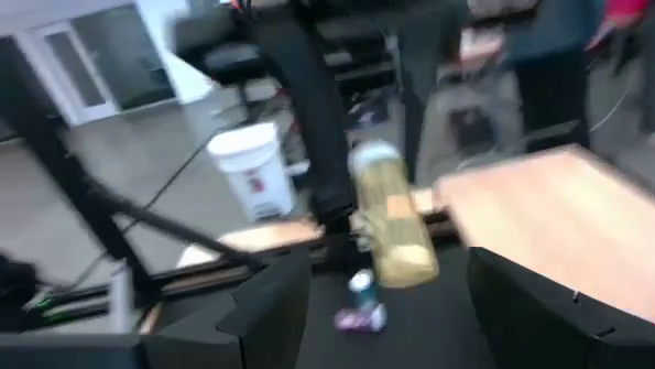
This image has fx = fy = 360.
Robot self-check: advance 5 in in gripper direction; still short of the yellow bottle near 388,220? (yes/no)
No.
